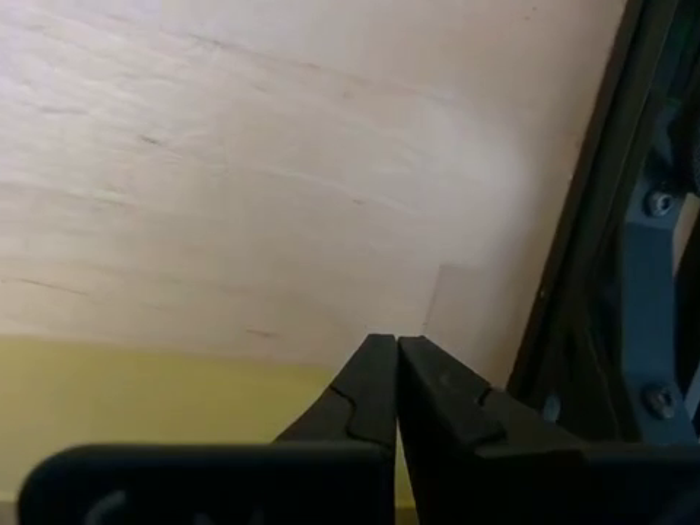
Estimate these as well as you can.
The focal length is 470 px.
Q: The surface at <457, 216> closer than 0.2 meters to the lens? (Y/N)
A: Y.
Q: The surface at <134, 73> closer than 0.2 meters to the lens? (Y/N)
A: Y.
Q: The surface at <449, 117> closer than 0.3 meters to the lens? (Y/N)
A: Y.
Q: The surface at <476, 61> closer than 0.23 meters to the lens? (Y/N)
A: Y.
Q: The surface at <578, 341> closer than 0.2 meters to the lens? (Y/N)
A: Y.
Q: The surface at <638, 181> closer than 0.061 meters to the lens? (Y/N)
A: N.
